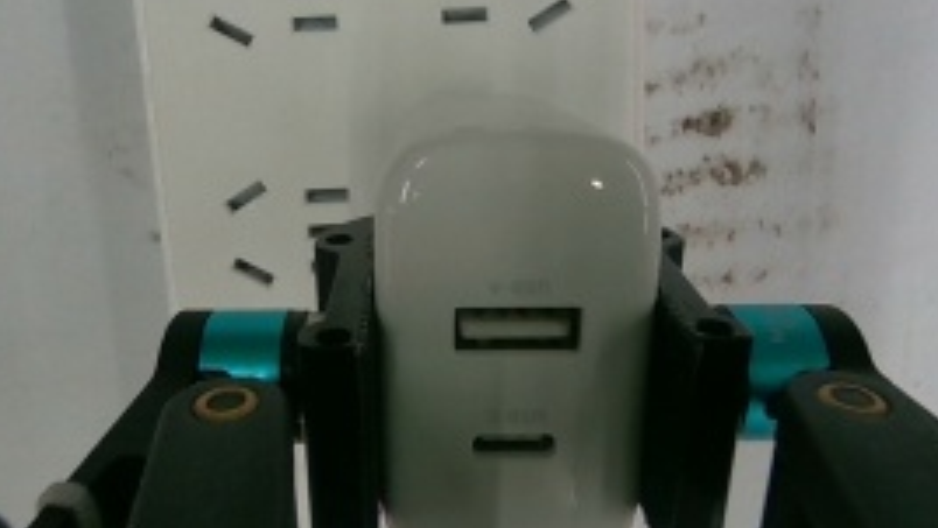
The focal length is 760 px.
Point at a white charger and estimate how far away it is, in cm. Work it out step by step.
Position in the image: (519, 222)
Edges: (383, 335), (649, 335)
Size in the image = 649 - 383 = 266 px
Actual size ≈ 3.0 cm
Depth = focal length * actual size / size in the image = 760 * 3.0 / 266 = 8.6 cm
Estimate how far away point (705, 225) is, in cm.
16.5
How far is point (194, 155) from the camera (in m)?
0.13
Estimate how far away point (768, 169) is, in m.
0.16
